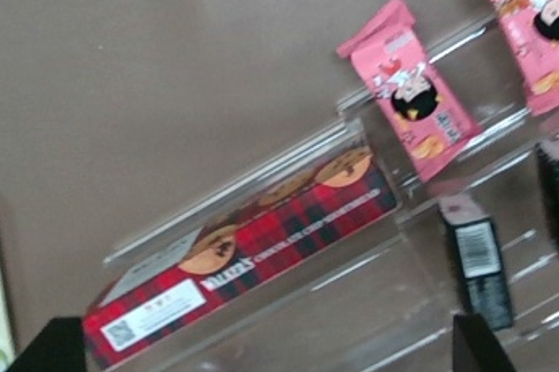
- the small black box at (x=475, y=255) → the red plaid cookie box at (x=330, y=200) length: 97 mm
